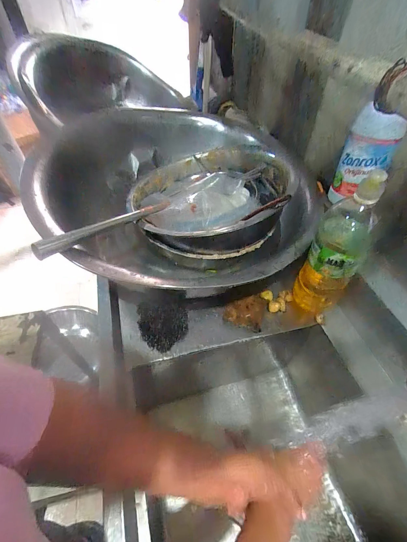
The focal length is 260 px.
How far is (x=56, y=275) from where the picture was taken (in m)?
2.022

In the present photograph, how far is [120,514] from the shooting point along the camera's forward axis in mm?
327

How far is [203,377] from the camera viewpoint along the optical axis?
0.671 m

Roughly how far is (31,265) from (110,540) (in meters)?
2.064

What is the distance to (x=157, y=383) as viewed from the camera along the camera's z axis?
639mm

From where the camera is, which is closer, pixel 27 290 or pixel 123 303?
pixel 123 303

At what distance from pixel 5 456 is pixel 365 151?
0.666 m

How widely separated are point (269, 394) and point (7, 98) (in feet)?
8.652

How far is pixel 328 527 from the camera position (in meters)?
0.529

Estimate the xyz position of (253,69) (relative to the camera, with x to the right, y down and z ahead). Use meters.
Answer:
(0.184, -0.738, 0.959)

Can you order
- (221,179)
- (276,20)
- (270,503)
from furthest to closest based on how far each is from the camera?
(276,20) → (221,179) → (270,503)

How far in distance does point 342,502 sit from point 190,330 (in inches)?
19.37

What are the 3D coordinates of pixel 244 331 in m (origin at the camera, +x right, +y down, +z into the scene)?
(0.081, 0.122, 0.526)

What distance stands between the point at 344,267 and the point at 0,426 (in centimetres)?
48.4

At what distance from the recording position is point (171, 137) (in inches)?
33.90

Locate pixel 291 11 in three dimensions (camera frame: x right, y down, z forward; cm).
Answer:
(26.1, -76.8, 77.6)

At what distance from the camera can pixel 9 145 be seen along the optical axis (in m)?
1.464

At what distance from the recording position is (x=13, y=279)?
195.2 cm

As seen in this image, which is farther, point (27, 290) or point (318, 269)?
point (27, 290)

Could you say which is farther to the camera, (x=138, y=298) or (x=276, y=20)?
(x=276, y=20)

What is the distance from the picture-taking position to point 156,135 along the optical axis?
86.1 centimetres

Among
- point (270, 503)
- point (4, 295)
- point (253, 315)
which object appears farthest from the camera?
point (4, 295)

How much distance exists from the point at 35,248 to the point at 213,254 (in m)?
0.288
